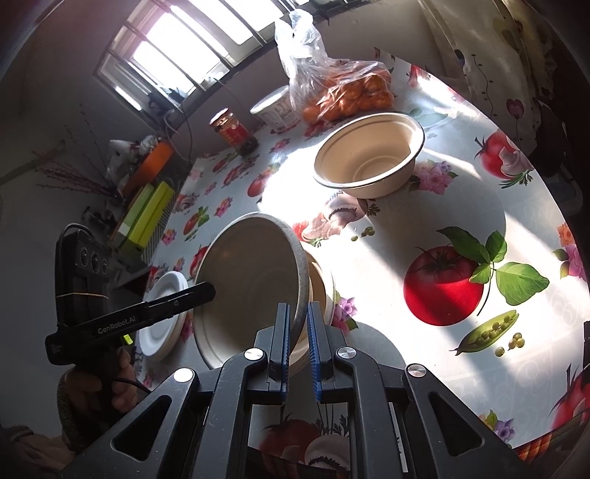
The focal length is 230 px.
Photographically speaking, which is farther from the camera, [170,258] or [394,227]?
[170,258]

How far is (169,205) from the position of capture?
0.75 m

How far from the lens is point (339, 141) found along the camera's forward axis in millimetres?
260

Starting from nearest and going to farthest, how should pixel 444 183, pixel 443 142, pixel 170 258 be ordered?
pixel 444 183, pixel 443 142, pixel 170 258

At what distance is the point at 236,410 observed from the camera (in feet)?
0.17

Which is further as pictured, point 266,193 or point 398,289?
point 266,193

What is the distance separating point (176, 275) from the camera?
38.0cm

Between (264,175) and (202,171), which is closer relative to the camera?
(264,175)

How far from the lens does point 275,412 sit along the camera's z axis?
17.2cm

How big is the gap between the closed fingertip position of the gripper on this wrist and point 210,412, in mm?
84

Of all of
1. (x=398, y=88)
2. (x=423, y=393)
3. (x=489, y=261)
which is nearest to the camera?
(x=423, y=393)

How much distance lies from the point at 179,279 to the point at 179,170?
684mm

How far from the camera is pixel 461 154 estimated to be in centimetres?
18.9

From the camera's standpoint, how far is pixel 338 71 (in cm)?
33.6

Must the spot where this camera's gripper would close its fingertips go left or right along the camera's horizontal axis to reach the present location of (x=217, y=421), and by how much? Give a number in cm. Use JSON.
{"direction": "left", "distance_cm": 2.2}

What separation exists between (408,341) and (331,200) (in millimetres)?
188

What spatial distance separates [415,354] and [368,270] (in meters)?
0.09

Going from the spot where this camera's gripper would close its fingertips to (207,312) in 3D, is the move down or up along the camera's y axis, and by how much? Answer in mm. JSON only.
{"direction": "down", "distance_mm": 20}

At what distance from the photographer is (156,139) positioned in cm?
71.3

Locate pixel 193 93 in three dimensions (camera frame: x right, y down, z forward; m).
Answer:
(-0.373, -0.577, 0.626)

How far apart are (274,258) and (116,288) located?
1291 millimetres

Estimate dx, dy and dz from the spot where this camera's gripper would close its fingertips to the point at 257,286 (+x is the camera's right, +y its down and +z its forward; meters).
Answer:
(-0.035, -0.003, 0.074)

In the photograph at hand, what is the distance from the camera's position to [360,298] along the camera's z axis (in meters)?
0.19

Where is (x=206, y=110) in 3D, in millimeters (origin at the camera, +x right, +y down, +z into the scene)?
(-322, -511, 669)

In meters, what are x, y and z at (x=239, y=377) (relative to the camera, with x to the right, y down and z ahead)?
(-0.019, 0.043, 0.066)

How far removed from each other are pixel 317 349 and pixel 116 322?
139mm

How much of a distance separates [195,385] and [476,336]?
0.564 ft
